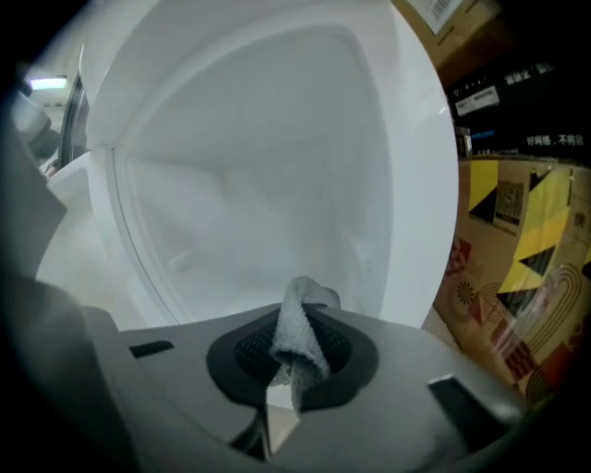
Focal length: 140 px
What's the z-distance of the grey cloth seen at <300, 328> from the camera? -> 0.078m
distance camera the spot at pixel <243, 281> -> 0.272m
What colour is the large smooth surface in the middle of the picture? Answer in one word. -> White
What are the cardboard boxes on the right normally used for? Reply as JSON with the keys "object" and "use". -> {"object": "cardboard boxes", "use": "packing, storing and shipping goods"}
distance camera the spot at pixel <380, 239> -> 0.224m
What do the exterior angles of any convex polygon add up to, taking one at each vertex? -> 360 degrees
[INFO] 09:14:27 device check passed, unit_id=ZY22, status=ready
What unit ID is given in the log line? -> The unit ID is ZY22.
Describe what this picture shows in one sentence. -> A gripper holds a piece of grey cloth in front of a large, smooth white surface with a raised rim, with printed cardboard boxes stacked on the right.
